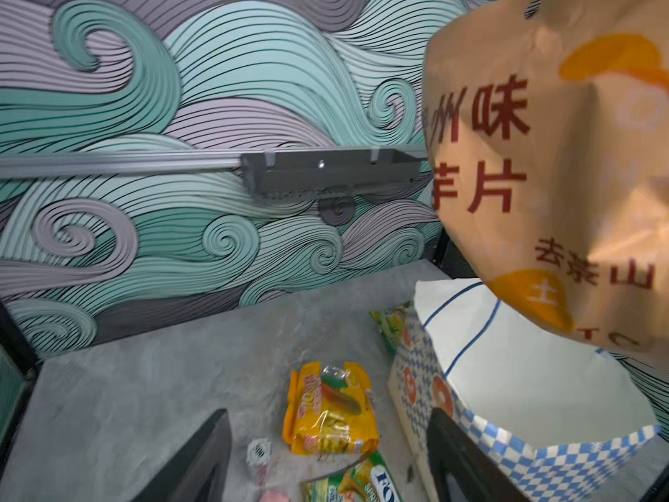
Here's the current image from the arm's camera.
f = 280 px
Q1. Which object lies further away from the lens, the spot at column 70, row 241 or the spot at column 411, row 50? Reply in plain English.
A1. I think the spot at column 411, row 50.

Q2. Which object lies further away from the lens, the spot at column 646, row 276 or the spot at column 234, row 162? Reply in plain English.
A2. I think the spot at column 234, row 162.

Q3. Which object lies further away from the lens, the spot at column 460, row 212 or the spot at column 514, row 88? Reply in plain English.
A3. I think the spot at column 460, row 212.

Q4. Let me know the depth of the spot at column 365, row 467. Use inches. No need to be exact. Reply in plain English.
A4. 18 inches or so.

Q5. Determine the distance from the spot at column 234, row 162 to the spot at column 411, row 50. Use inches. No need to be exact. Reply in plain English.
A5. It comes to 19 inches.

